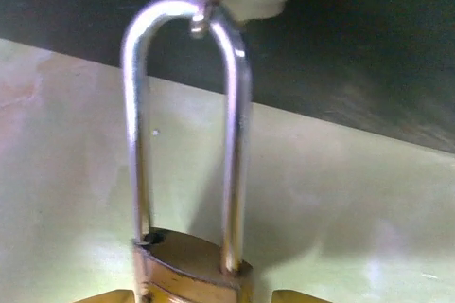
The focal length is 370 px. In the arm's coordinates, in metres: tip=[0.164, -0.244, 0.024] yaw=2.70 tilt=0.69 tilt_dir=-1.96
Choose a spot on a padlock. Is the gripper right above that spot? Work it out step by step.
Padlock: at (191, 301)
Where the gripper would land: (202, 286)
Gap right in the image ≈ -0.002 m
Gap up in the image ≈ -0.003 m
Image right, in the arm's axes = (cos(yaw), sin(yaw)) = (cos(2.70), sin(2.70)) = (-0.904, 0.427)
Image up, in the arm's axes = (-sin(yaw), cos(yaw)) = (-0.427, -0.904)
Move = gap right × image right + gap up × image up = -0.002 × (-0.904, 0.427) + (-0.003) × (-0.427, -0.904) = (0.003, 0.002) m
Target = tip + move = (0.164, -0.244) + (0.003, 0.002) = (0.167, -0.242) m
Distance to move = √(0.003² + 0.002²) = 0.004 m
Lined up (within 0.02 m)? 0.004 < 0.02, so yes
